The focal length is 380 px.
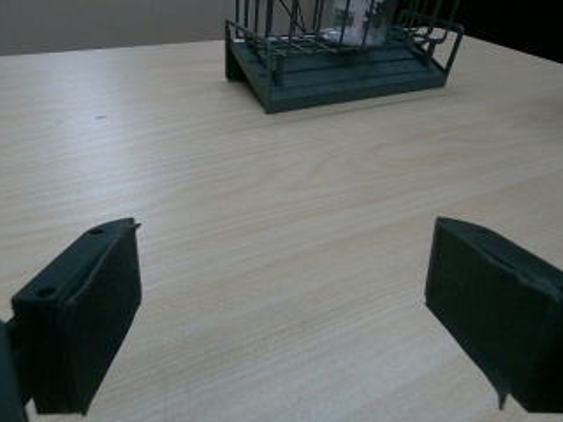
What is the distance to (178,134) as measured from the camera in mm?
305

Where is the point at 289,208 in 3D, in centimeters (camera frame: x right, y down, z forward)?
(0.4, -0.2, 24.1)

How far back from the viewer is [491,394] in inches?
6.19

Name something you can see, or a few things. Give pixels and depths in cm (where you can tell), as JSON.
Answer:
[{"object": "clear-looking vessel", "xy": [356, 20]}, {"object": "basket", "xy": [338, 74], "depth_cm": 39.1}]

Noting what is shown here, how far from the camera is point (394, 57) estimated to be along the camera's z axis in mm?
436

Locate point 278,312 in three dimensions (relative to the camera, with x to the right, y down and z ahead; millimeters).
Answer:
(-2, 47, 177)

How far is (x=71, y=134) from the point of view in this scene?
289 millimetres

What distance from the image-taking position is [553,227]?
0.254m

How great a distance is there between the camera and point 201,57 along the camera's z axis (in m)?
0.472

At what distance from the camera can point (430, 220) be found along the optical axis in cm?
24.7

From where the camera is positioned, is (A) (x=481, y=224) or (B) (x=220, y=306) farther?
(A) (x=481, y=224)

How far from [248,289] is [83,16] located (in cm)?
164.2

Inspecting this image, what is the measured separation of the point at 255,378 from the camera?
150 millimetres

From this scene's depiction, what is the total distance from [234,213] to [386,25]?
29.1cm

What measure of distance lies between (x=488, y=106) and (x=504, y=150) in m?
0.108

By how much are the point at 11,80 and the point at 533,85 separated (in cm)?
60.3

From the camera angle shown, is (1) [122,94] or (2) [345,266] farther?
(1) [122,94]

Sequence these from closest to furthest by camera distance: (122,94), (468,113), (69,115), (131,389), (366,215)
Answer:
(131,389) < (366,215) < (69,115) < (122,94) < (468,113)
